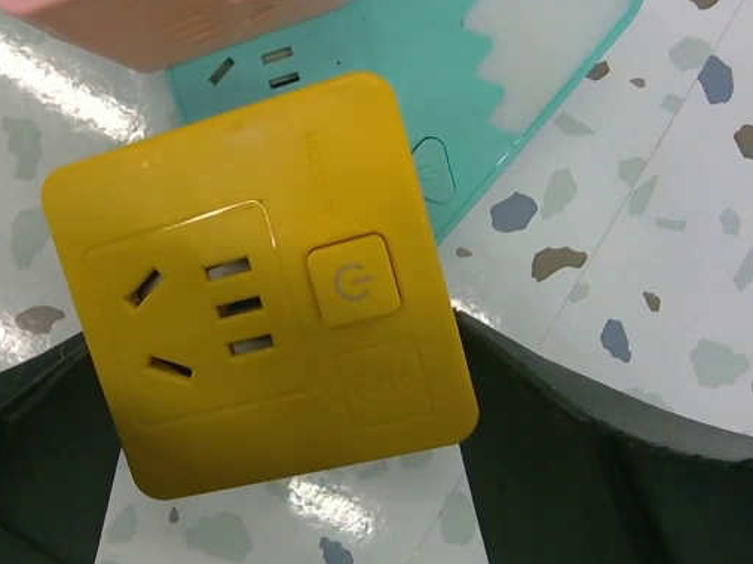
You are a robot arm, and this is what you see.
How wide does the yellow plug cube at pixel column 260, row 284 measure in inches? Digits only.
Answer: 2.2
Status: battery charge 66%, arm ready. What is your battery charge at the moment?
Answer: My battery charge is at 66%.
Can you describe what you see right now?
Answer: A yellow square power socket with a power button is held close to the camera between dark gripper fingers, with a teal socket strip and part of a pink object behind it on a speckled surface.
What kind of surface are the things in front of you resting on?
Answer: A white speckled terrazzo-style surface
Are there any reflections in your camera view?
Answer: Yes, bright glare from the lighting shows on the glossy speckled surface.
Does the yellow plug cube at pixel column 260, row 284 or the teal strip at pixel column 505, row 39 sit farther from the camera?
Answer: teal strip
